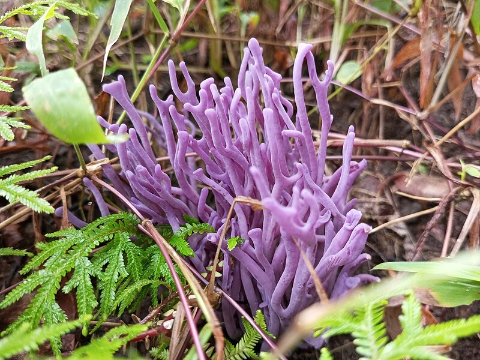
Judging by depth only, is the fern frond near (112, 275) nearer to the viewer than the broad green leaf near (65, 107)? no
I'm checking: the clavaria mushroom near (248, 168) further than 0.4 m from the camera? no
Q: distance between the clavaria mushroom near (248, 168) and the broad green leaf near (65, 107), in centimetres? 5.7
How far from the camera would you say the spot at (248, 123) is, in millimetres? 151
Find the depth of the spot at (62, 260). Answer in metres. 0.154
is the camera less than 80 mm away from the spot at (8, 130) no
